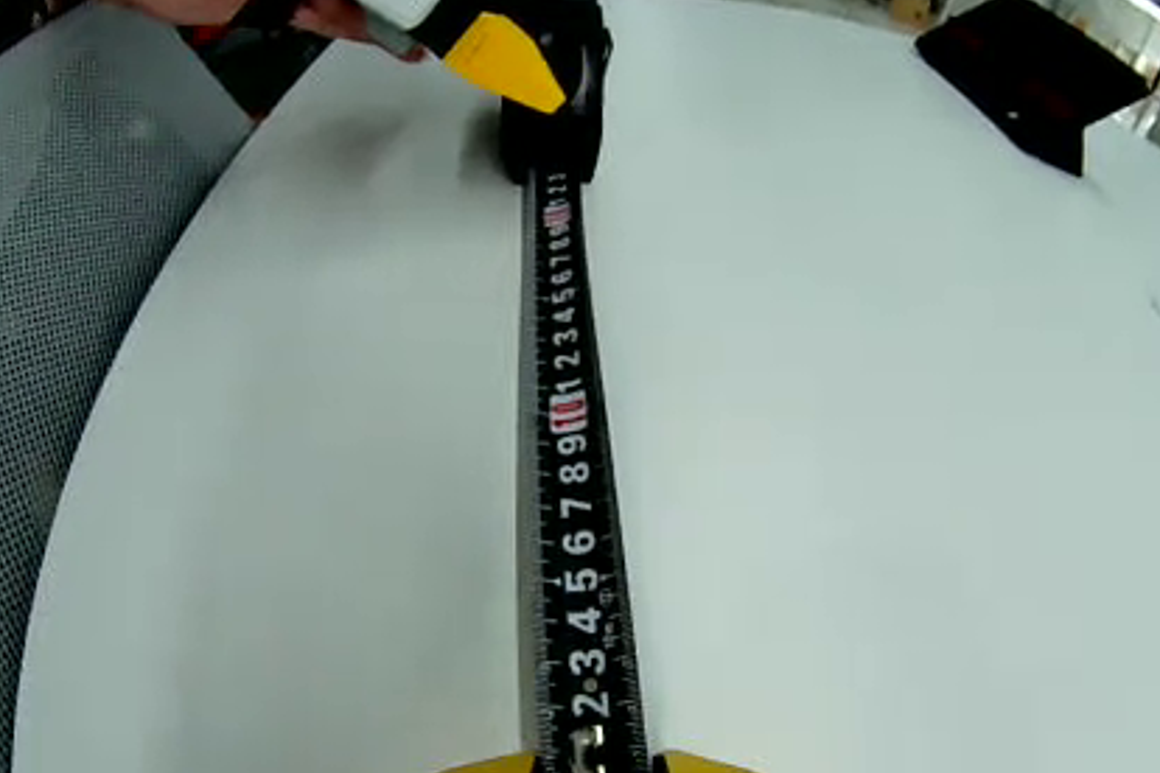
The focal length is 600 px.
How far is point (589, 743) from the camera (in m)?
0.12
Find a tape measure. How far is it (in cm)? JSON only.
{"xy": [587, 735], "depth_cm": 11.7}
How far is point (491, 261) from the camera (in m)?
0.22
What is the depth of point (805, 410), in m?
0.19
